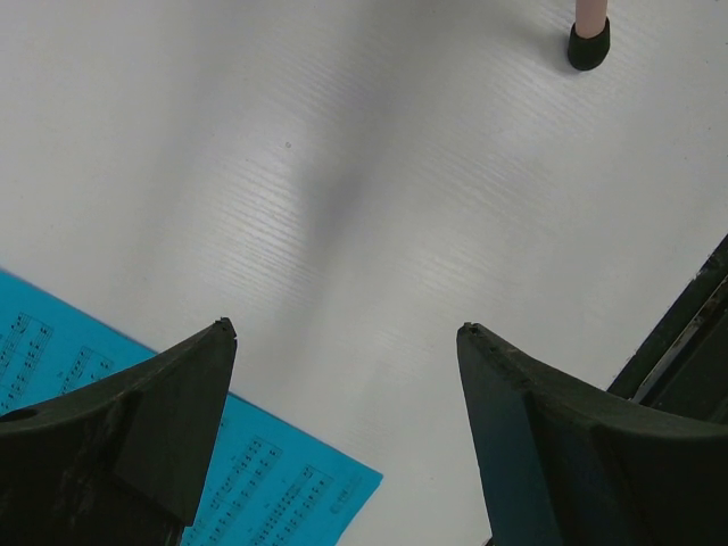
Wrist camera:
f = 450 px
Query: Please tell me the depth of point column 484, row 307 as seen from the camera.
A: 130 cm
B: 78 cm
C: 47 cm
D: 28 cm
Result: D: 28 cm
Query: Estimate the true distance between point column 425, row 292 and point column 414, row 407.
A: 38 cm
B: 8 cm
C: 18 cm
D: 83 cm
Result: B: 8 cm
Query: camera to point column 538, row 275 distance pls
A: 8 cm
B: 52 cm
C: 28 cm
D: 15 cm
Result: C: 28 cm
Query: Point column 414, row 407 is how far from the camera?
A: 53 cm
B: 30 cm
C: 10 cm
D: 17 cm
Result: B: 30 cm
Query: What is the Euclidean distance between point column 538, row 275 and point column 126, row 524?
A: 42 cm
B: 9 cm
C: 25 cm
D: 15 cm
Result: C: 25 cm
Query: Find the distance between point column 569, row 147 and the camera.
A: 26 cm
B: 12 cm
C: 6 cm
Result: A: 26 cm
